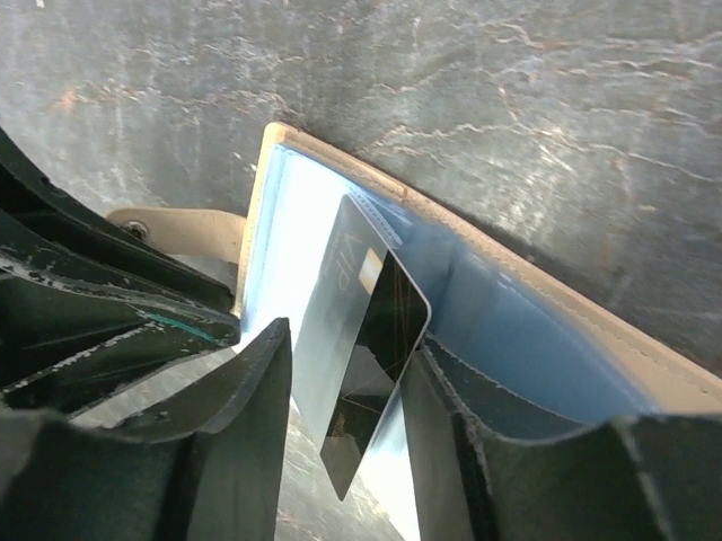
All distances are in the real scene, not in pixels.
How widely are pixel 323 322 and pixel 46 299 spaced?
0.280ft

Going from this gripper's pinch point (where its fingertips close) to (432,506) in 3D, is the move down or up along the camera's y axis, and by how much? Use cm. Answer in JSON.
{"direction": "down", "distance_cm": 2.7}

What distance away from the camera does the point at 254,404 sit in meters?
0.088

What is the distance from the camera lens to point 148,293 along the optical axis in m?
0.161

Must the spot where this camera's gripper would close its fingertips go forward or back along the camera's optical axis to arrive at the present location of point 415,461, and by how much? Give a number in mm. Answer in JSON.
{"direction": "back", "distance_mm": 36}

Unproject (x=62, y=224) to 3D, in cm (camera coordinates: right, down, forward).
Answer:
(-9.9, -1.5, 15.9)

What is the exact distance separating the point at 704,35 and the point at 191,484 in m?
0.119

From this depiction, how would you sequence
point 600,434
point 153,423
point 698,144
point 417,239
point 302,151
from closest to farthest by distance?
1. point 600,434
2. point 153,423
3. point 698,144
4. point 417,239
5. point 302,151

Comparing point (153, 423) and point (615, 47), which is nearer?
point (153, 423)

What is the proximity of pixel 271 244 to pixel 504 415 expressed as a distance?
11.4cm

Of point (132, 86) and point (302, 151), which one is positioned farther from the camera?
point (132, 86)

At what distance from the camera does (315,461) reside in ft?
0.662

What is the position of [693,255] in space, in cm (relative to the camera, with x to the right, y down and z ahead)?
(7.1, -0.3, 10.5)

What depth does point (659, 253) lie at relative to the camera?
0.109 meters

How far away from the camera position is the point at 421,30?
13.3cm

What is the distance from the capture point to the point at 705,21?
96 millimetres

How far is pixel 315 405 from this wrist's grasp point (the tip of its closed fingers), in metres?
0.029

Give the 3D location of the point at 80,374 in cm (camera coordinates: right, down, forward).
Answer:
(-9.6, 3.6, 16.4)

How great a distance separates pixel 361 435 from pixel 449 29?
0.371 ft

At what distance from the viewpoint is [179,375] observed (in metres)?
0.260

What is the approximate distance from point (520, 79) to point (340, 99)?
5.8 cm

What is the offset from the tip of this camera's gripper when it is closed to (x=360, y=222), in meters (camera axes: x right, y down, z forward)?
(0.005, -0.030, -0.015)

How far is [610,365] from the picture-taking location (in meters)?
0.107

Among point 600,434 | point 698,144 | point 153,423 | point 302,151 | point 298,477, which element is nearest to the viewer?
point 600,434

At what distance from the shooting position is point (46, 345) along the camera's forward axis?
6.15 inches

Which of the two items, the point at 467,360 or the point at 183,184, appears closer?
the point at 467,360

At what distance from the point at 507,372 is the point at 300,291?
0.073 metres
